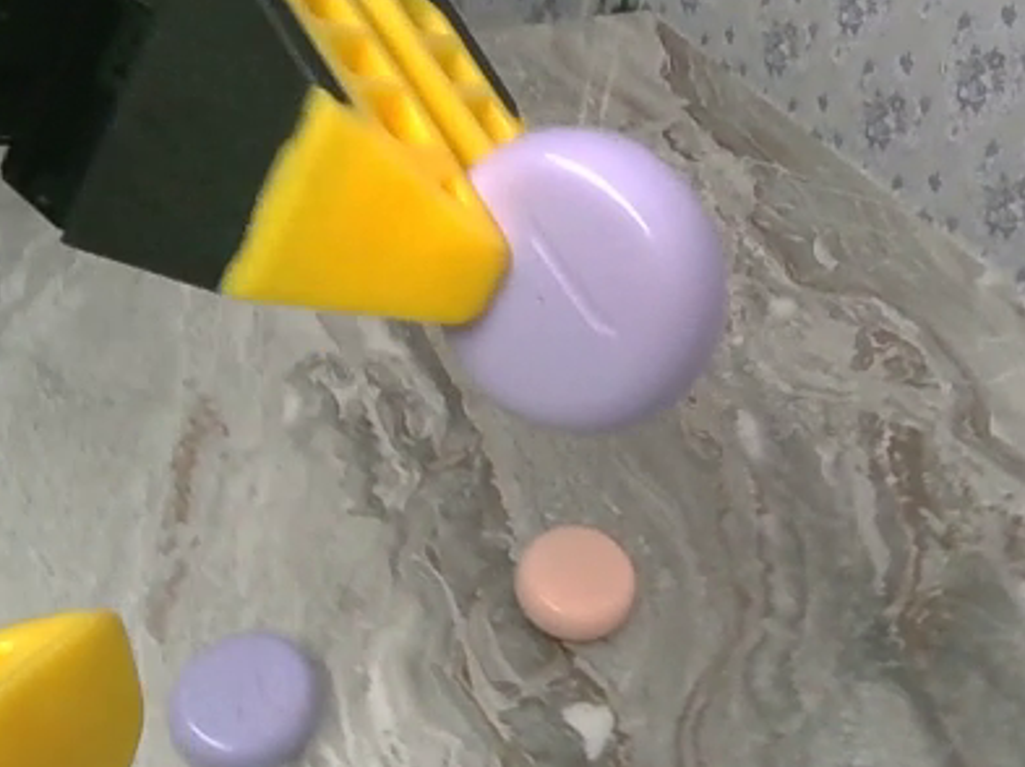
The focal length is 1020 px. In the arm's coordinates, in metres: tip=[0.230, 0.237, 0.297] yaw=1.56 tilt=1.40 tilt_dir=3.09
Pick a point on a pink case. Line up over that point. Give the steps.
Pink case: at (577, 585)
Going straight down, the gripper lands: below the picture
Error right in the picture ≈ 0.039 m
Error up in the picture ≈ 0.201 m
Picture right, in the arm's axes = (cos(yaw), sin(yaw)) = (cos(1.56), sin(1.56)) = (0.011, 1.000)
Picture up, in the arm's axes = (-sin(yaw), cos(yaw)) = (-1.000, 0.011)
Move = error right · picture right + error up · picture up = 0.039 · (0.011, 1.000) + 0.201 · (-1.000, 0.011) = (-0.201, 0.041) m
Target = tip + move = (0.230, 0.237) + (-0.201, 0.041) = (0.029, 0.278) m
Length of the move = √((-0.201)² + 0.041²) = 0.205 m
Lined up before the move (within 0.02 m)? 0.205 ≥ 0.02, so no
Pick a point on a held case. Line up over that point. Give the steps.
Held case: at (593, 277)
Going straight down, the gripper lands: below the picture
Error right in the picture ≈ 0.000 m
Error up in the picture ≈ 0.068 m
Picture right, in the arm's axes = (cos(yaw), sin(yaw)) = (cos(1.56), sin(1.56)) = (0.011, 1.000)
Picture up, in the arm's axes = (-sin(yaw), cos(yaw)) = (-1.000, 0.011)
Move = error right · picture right + error up · picture up = 0.000 · (0.011, 1.000) + 0.068 · (-1.000, 0.011) = (-0.068, 0.001) m
Target = tip + move = (0.230, 0.237) + (-0.068, 0.001) = (0.162, 0.238) m
Length of the move = √((-0.068)² + 0.001²) = 0.068 m
Lined up before the move (within 0.02 m)? 0.068 ≥ 0.02, so no
